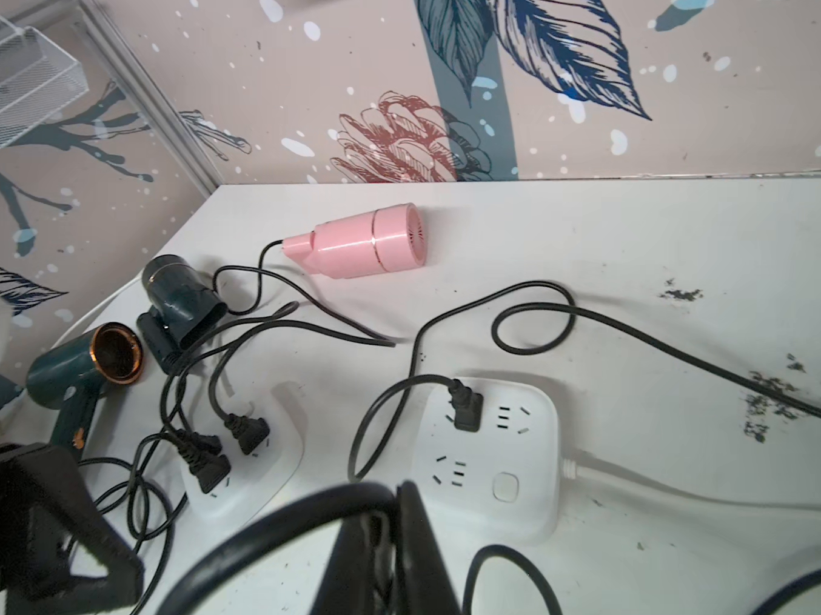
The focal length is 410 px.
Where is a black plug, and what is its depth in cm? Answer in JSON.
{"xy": [467, 402], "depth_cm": 28.5}
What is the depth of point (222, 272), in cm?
61.1
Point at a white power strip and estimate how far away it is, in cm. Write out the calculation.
Position in the image: (482, 475)
Edges: (413, 453), (558, 465)
Span in pixels = √((558 - 413)² + (465 - 453)²) = 145 px
Physical span ≈ 9.8 cm
Distance = focal length · physical span / span in pixels = 410 · 9.8 / 145 = 27.7 cm
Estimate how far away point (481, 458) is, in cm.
28.2
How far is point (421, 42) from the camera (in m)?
0.476
